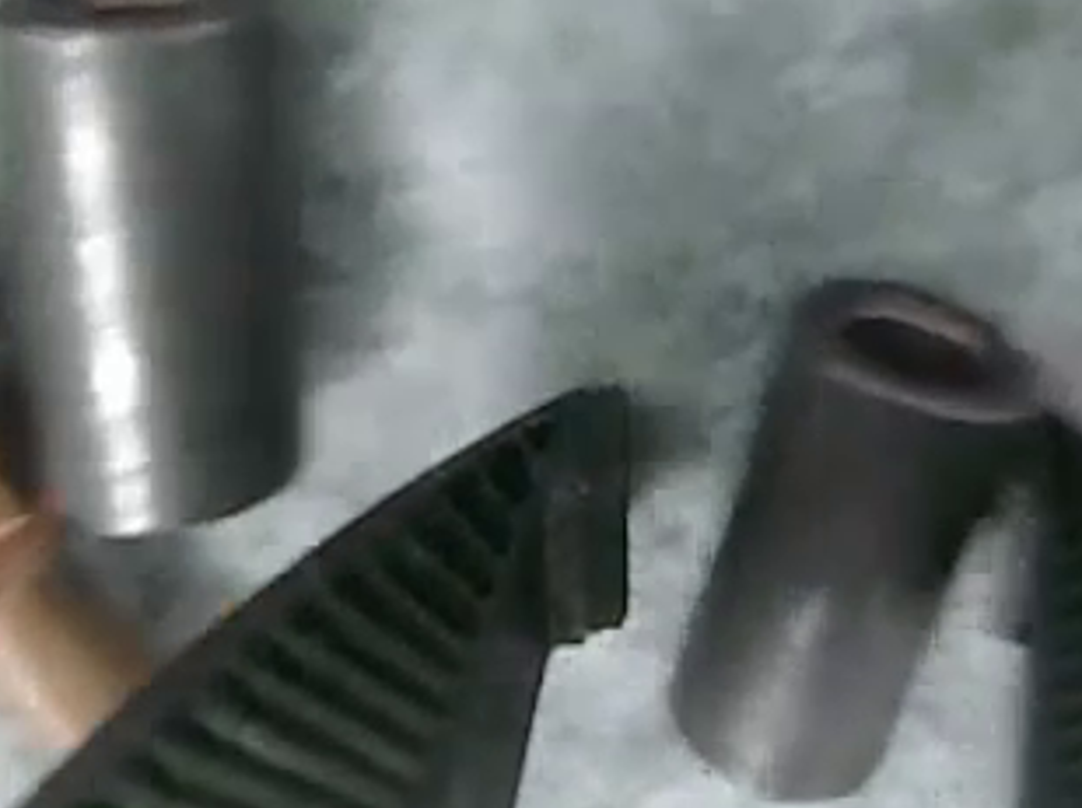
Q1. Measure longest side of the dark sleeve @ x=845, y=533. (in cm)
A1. 3.8

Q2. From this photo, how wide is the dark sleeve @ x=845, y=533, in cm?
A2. 1.6

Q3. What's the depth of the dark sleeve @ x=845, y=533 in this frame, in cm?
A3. 10.8

